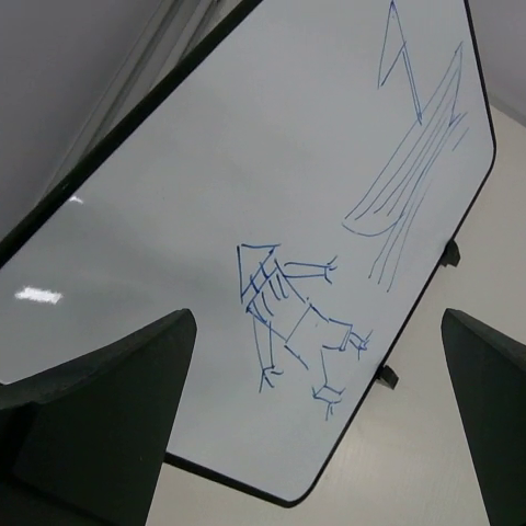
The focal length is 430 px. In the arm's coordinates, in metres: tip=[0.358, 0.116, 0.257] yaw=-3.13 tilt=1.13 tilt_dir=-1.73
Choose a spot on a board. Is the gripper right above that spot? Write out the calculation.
Board: pixel (283, 194)
Where the gripper would land: (250, 338)
Offset right in the picture ≈ 0.012 m
Offset up in the picture ≈ 0.087 m
Picture right, in the arm's axes = (cos(yaw), sin(yaw)) = (cos(-3.13), sin(-3.13)) = (-1.000, -0.012)
Picture up, in the arm's axes = (-sin(yaw), cos(yaw)) = (0.012, -1.000)
Move = offset right · picture right + offset up · picture up = 0.012 · (-1.000, -0.012) + 0.087 · (0.012, -1.000) = (-0.011, -0.087) m
Target = tip + move = (0.358, 0.116) + (-0.011, -0.087) = (0.347, 0.029) m
Distance to move = √((-0.011)² + (-0.087)²) = 0.088 m
Lined up (within 0.02 m)? 0.088 ≥ 0.02, so no
